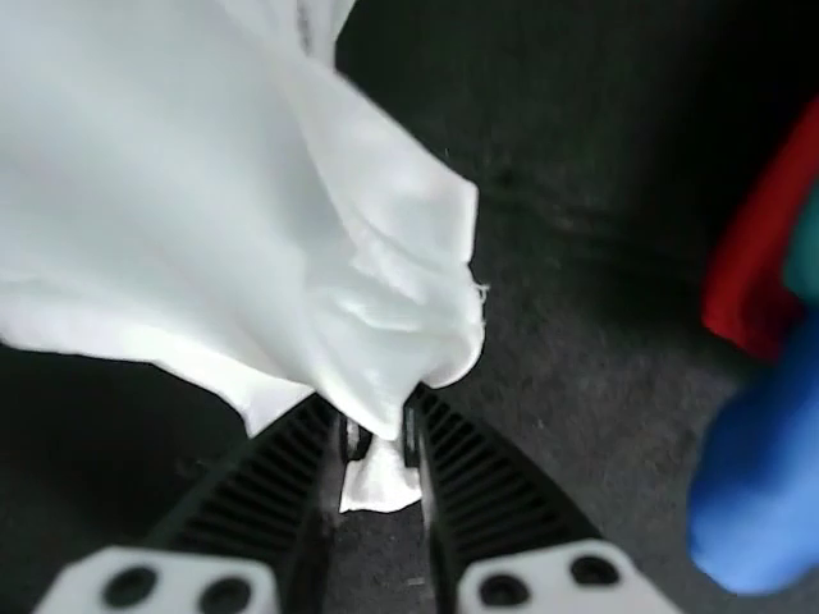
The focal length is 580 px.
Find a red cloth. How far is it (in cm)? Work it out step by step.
Position in the image: (755, 256)
Edge pixels: (739, 347), (788, 133)
Size in pixels = √((788 - 739)² + (347 - 133)²) = 220 px
Actual size ≈ 5.4 cm
Distance from the camera = focal length · actual size / size in pixels = 580 · 5.4 / 220 = 14.2 cm
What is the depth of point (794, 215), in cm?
13.6
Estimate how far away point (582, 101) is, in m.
0.15
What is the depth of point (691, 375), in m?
0.18
